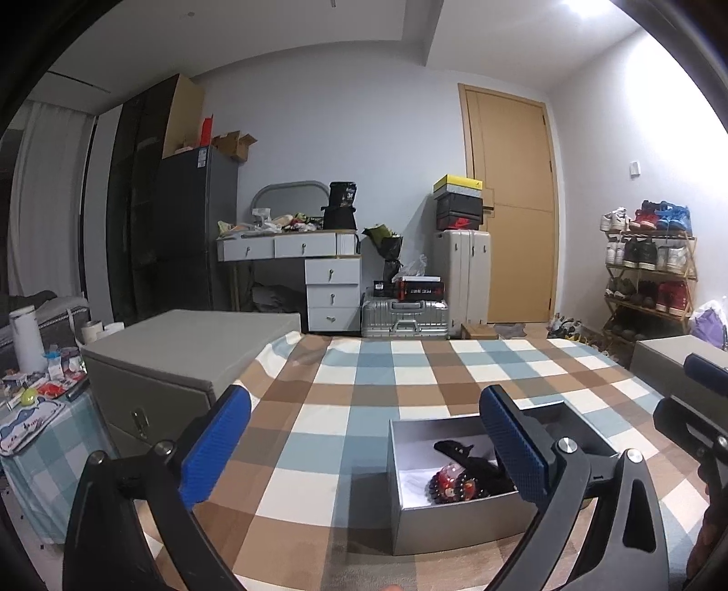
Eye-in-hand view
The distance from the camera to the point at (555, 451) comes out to 58 mm.
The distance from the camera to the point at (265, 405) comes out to 342 mm.
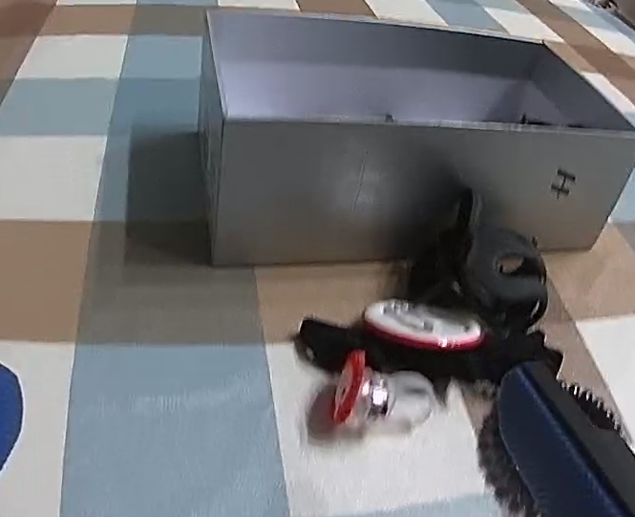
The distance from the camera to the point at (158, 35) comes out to 354 mm.
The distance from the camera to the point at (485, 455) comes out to 175 mm.
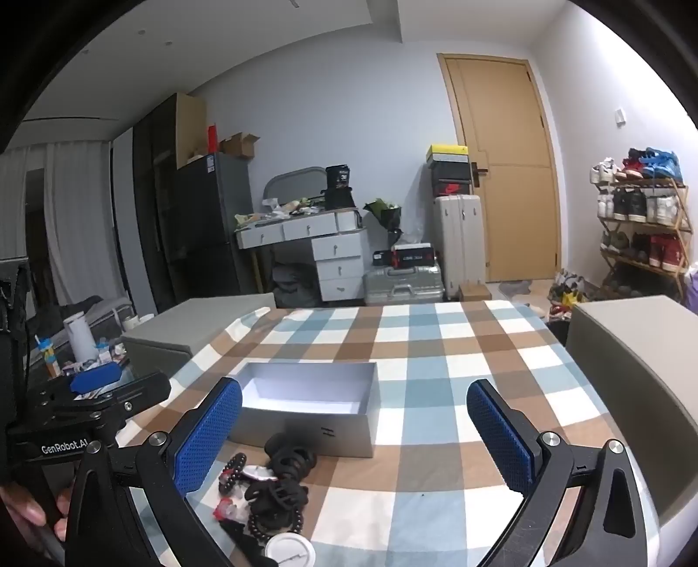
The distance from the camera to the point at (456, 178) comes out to 1558 mm.
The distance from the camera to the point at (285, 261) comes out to 2293 mm.
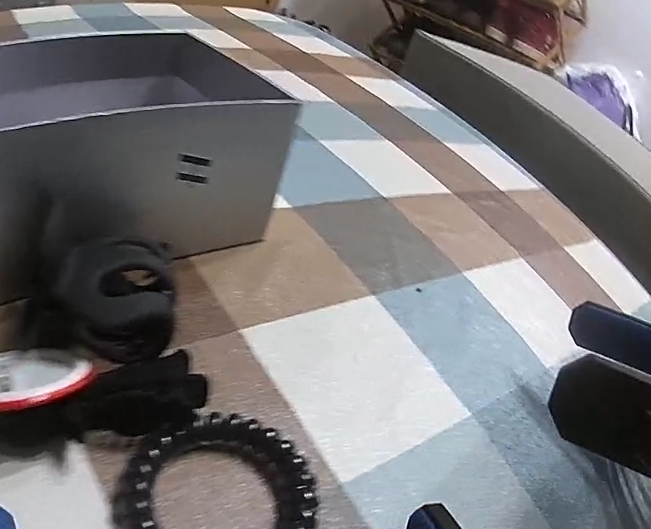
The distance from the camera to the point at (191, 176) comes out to 168 mm.
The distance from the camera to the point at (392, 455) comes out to 151 mm.
